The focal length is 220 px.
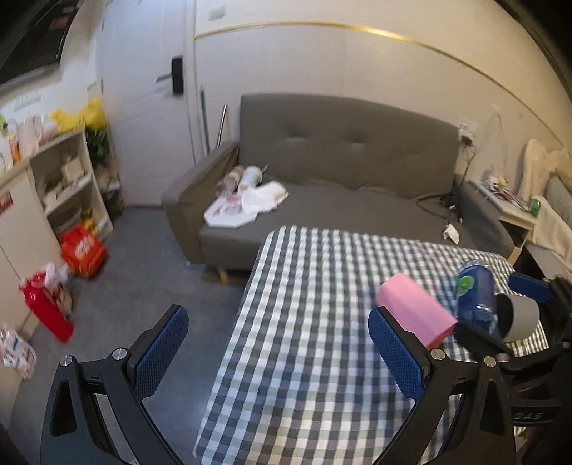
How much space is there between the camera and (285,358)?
0.679 ft

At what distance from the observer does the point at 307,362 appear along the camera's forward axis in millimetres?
202

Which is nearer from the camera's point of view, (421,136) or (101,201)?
(421,136)

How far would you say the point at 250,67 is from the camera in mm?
856

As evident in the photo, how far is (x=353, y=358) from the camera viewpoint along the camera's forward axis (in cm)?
20.2

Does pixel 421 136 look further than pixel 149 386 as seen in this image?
Yes

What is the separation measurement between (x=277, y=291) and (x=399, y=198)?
0.948 metres

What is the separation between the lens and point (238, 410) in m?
0.160

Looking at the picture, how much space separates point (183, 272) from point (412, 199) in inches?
47.39

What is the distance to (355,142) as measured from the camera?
0.913m

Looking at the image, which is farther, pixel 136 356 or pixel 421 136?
pixel 421 136

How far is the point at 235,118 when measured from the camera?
1.052 meters

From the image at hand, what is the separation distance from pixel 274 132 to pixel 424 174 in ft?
2.584

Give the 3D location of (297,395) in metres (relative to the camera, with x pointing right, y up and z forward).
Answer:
(0.019, -0.143, 0.173)

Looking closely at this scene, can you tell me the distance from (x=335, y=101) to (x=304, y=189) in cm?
46.1

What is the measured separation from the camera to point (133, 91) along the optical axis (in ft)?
3.168

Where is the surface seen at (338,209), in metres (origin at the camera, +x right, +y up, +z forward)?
(0.244, 0.144, 0.854)

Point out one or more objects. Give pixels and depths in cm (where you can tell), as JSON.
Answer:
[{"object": "checked worktop", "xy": [304, 358], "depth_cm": 20.6}, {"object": "red bag", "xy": [84, 250]}]
